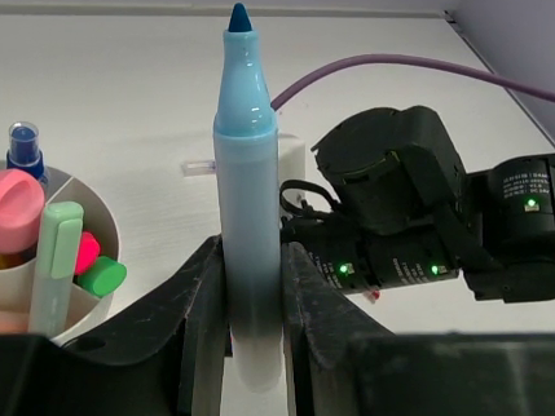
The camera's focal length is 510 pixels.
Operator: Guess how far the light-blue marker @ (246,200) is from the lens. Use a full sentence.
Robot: From the viewpoint of this photo, the light-blue marker @ (246,200) is 11.5cm away.
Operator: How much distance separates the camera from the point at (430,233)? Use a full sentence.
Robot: From the viewpoint of this photo, the point at (430,233) is 30.3cm away.
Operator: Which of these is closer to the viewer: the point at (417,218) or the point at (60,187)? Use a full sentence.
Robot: Measured from the camera, the closer of the point at (417,218) and the point at (60,187) is the point at (417,218).
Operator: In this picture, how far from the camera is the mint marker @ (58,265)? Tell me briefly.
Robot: Measured from the camera, the mint marker @ (58,265) is 29.0cm away.
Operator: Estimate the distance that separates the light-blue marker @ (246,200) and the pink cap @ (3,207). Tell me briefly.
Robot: Straight-line distance, the light-blue marker @ (246,200) to the pink cap @ (3,207): 21.7cm.
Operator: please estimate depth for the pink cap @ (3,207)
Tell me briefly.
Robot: The pink cap @ (3,207) sits 27.8cm from the camera.
